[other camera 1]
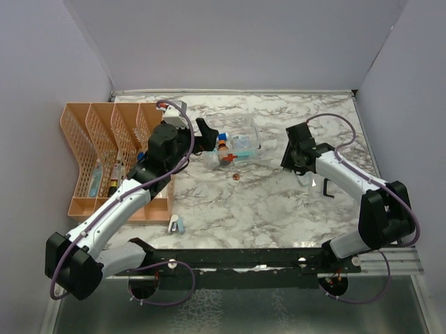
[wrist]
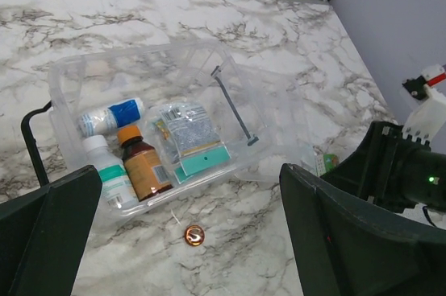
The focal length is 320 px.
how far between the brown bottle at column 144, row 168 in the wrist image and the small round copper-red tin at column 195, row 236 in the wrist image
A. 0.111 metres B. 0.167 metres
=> A.
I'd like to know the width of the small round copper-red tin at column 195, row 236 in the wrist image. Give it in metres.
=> 0.027 metres
